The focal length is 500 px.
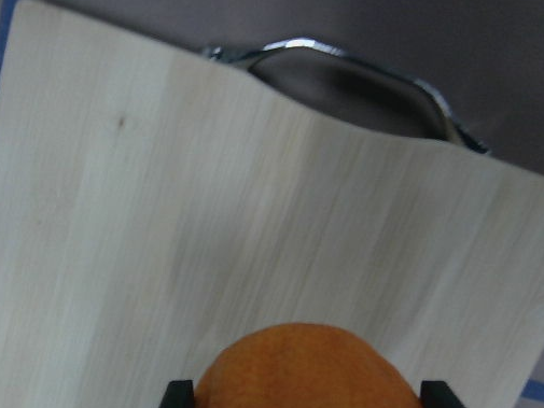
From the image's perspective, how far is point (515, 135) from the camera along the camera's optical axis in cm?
20.6

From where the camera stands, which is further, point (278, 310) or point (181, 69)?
point (278, 310)

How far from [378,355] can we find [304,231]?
6.3cm

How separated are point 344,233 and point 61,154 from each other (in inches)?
4.33

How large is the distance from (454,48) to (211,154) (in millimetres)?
102

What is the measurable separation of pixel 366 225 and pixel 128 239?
0.304 ft

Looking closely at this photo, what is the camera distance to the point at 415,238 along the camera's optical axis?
0.657 feet

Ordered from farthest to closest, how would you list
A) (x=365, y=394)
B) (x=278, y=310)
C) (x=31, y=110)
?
(x=278, y=310), (x=31, y=110), (x=365, y=394)

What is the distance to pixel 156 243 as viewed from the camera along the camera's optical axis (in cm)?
19.1

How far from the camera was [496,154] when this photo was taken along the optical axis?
8.16 inches

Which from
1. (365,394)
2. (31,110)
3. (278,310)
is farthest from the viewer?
(278,310)

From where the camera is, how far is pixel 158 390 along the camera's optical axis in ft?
0.672

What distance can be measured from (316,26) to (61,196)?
0.114 m

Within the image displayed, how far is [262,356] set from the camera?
0.443 feet

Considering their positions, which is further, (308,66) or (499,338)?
(499,338)

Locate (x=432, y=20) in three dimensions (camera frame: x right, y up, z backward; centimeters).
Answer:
(6.1, 6.9, -19.3)

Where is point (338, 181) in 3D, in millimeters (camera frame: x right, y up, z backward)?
(26, 9, -193)

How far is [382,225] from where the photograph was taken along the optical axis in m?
0.198

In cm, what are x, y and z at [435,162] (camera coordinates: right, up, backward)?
(6.3, 1.6, -19.5)

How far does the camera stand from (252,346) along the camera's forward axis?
0.141m

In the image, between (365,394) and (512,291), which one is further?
(512,291)

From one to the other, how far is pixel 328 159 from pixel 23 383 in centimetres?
15.2

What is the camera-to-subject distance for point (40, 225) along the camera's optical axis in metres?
0.186
